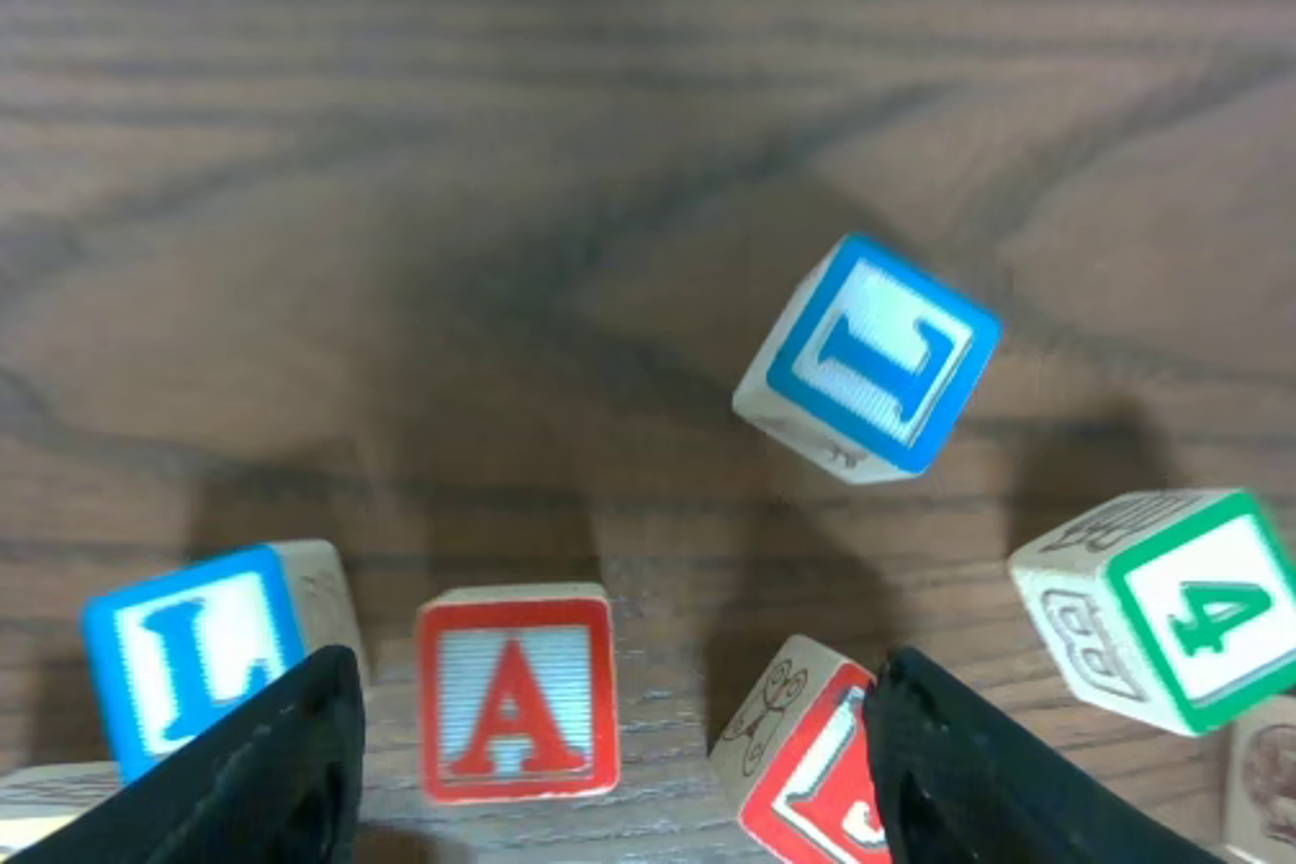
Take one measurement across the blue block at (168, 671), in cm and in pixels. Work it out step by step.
Real size ≈ 3.1 cm
Endpoints: (97, 694), (298, 630)
Apparent size = √((298 - 97)² + (694 - 630)²) = 211 px
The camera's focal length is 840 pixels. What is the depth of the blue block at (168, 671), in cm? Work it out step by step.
Depth = focal length · real size / apparent size = 840 · 3.1 / 211 = 12.3 cm
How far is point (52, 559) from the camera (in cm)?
15.4
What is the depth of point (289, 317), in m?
0.162
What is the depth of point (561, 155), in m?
0.169
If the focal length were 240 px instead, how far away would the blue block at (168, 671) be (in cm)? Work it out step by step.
Depth = focal length · real size / apparent size = 240 · 3.1 / 211 = 3.5 cm
